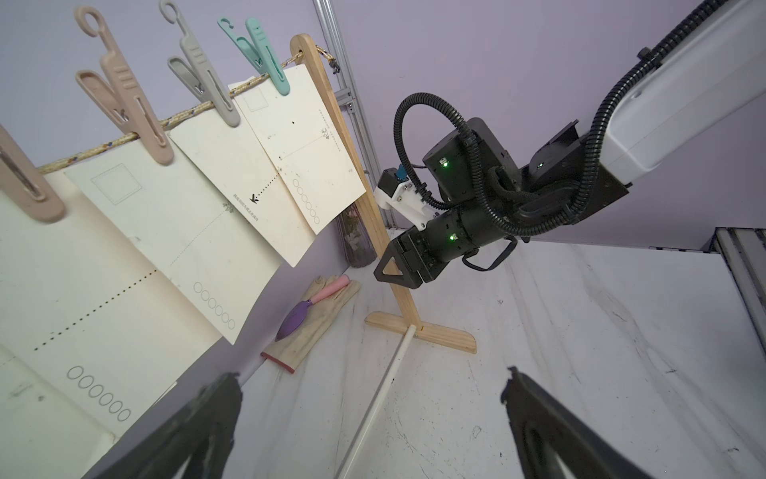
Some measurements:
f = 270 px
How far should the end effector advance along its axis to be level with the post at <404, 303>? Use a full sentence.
Along where the gripper points, the separation between its tips and the post at <404, 303> is 12 in.
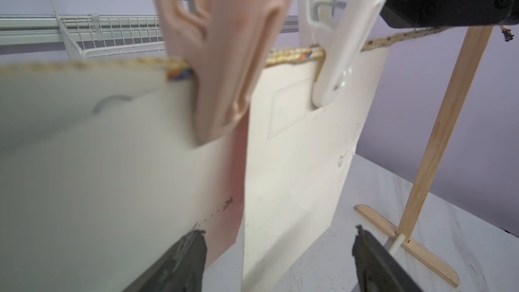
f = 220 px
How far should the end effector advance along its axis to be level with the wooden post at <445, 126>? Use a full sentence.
Along where the gripper points, the separation between its tips and the wooden post at <445, 126> is 10 in.
